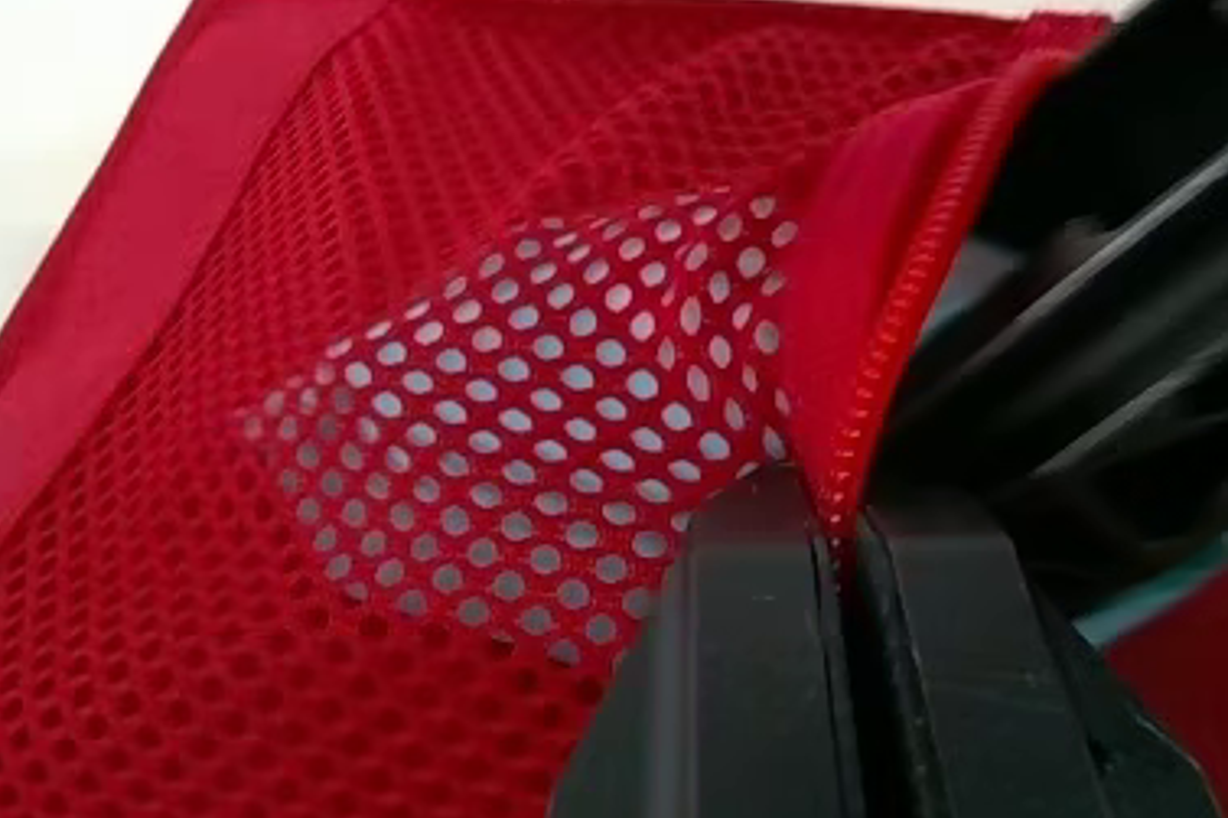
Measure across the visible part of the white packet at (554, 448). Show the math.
Physical size ≈ 5.2 cm
Edge pixels: (338, 588), (776, 305)
Apparent size = √((776 − 338)² + (588 − 305)²) = 521 px
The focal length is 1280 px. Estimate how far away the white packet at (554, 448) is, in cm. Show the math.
Depth = focal length × physical size ÷ apparent size = 1280 × 5.2 ÷ 521 = 12.8 cm
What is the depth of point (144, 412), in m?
0.17
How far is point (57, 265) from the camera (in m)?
0.20
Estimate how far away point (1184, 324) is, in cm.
9.7
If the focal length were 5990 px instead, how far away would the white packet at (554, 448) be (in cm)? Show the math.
Depth = focal length × physical size ÷ apparent size = 5990 × 5.2 ÷ 521 = 59.8 cm
